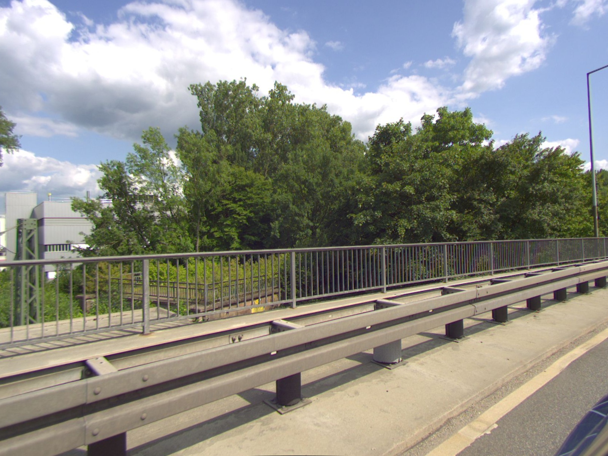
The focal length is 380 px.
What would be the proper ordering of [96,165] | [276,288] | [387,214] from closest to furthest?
[387,214]
[276,288]
[96,165]

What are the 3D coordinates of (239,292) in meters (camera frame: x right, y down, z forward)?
(-3.83, 3.68, 22.22)

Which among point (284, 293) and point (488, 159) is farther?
point (284, 293)

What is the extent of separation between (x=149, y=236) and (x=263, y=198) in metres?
11.6

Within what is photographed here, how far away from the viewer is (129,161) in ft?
101

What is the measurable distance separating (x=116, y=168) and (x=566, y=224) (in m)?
32.3

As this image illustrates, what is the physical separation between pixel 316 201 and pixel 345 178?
410 cm

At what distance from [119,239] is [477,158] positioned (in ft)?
90.5

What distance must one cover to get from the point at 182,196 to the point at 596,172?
29.6 meters

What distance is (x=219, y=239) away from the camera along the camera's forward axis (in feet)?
118

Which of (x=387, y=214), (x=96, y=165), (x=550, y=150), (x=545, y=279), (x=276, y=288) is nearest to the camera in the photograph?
(x=545, y=279)

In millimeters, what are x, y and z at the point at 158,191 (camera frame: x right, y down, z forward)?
(-12316, -2960, 31626)

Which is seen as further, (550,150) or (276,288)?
(276,288)

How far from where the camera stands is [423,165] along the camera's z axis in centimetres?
1919

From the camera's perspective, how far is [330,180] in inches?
1406

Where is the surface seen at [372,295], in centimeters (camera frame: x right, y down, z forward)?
(354, 335, 1952)

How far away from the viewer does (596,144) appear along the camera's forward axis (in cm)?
1749

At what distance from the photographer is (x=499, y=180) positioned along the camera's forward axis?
1968 cm

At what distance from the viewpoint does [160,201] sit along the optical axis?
31.1m

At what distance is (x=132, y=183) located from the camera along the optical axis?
29823mm

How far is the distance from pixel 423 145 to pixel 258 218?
65.6 feet

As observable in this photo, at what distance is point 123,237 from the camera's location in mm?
29641

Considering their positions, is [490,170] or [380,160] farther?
[380,160]
